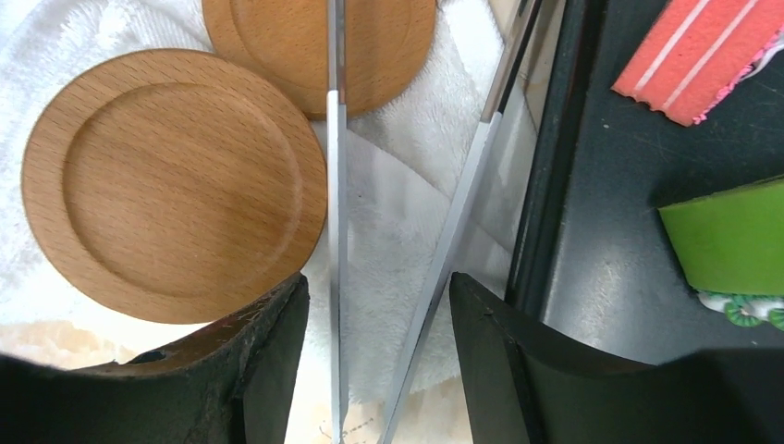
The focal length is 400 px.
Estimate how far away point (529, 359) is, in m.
0.07
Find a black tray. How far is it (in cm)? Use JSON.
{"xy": [621, 162], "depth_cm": 14.6}
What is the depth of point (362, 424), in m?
0.18
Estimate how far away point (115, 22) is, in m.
0.14
